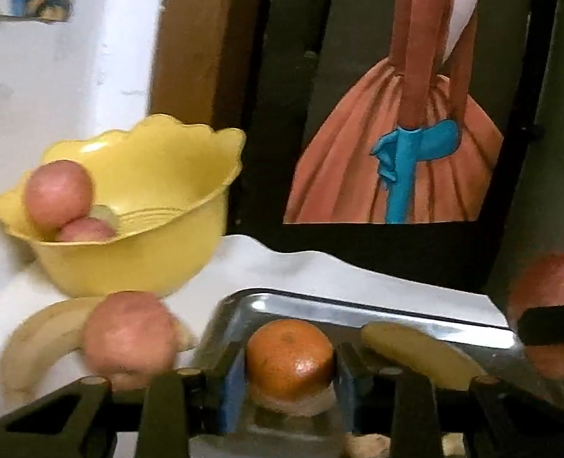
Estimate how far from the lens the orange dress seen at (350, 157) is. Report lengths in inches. 32.6 inches
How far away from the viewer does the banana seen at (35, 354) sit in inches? 9.7 inches
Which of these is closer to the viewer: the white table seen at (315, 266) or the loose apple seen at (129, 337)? the loose apple
